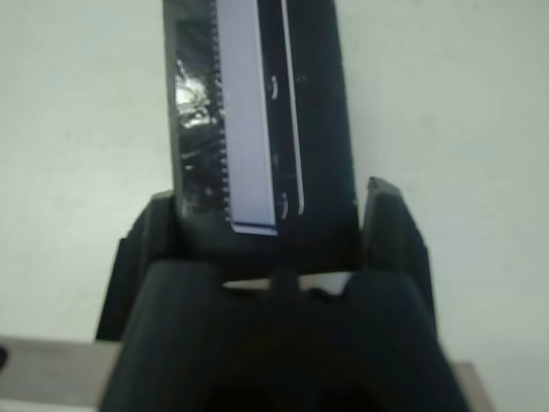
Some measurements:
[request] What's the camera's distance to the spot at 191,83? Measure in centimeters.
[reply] 10.1 centimetres
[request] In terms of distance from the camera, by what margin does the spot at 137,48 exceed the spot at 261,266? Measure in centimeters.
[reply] 6.3 centimetres
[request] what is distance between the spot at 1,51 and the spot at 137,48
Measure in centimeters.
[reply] 7.1 centimetres
